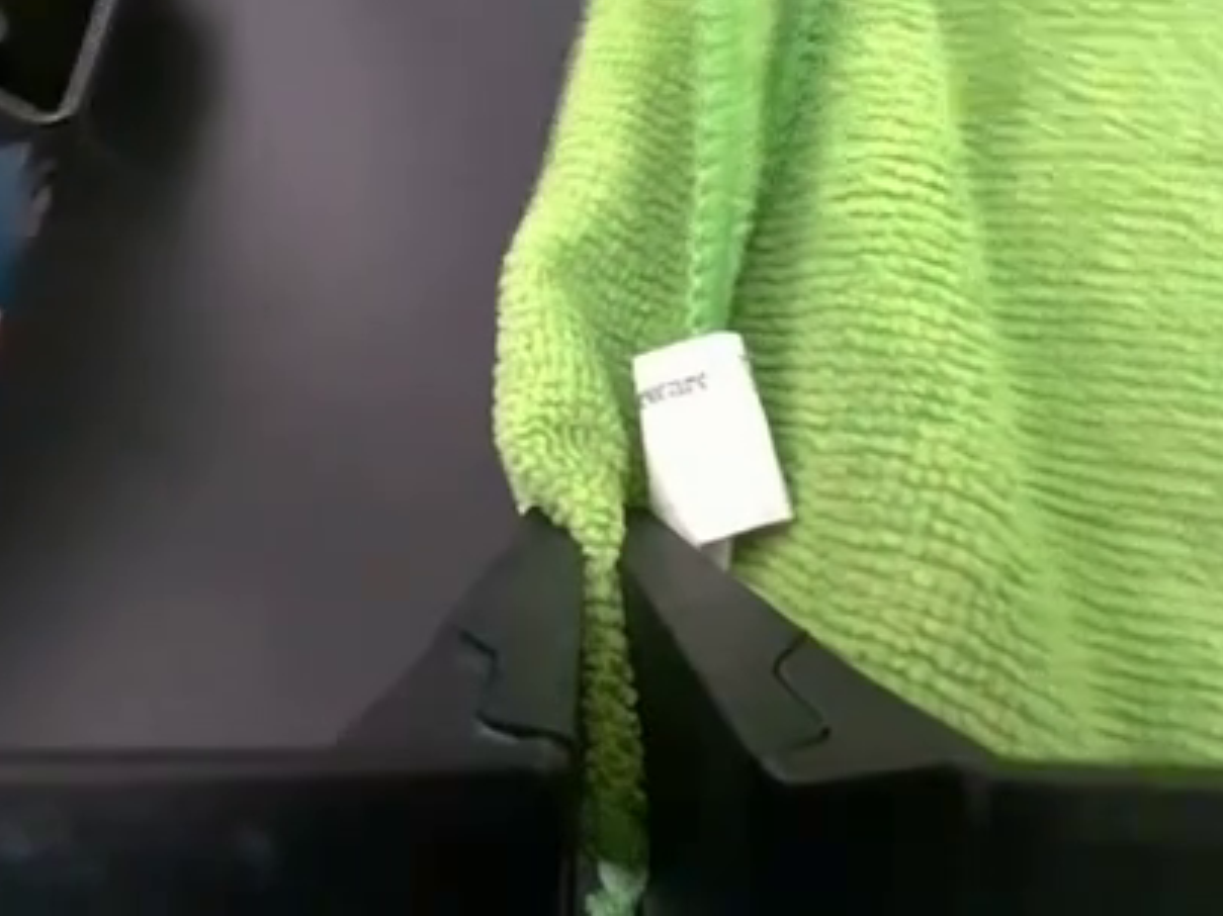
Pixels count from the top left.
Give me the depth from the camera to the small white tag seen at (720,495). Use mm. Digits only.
103
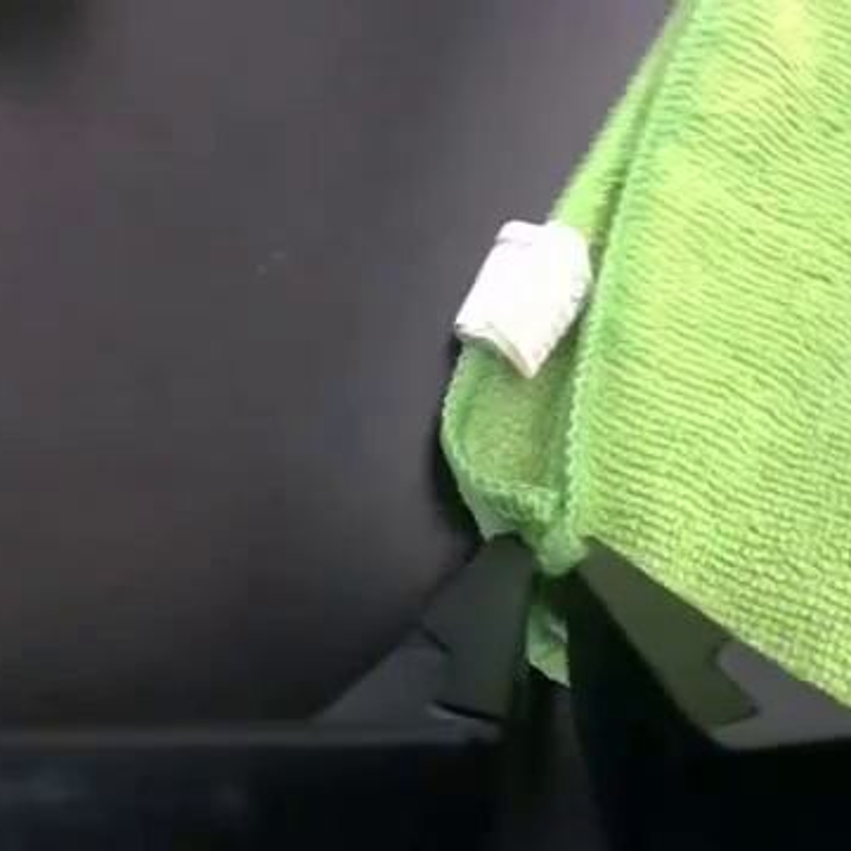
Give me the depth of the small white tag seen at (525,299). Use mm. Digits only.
126
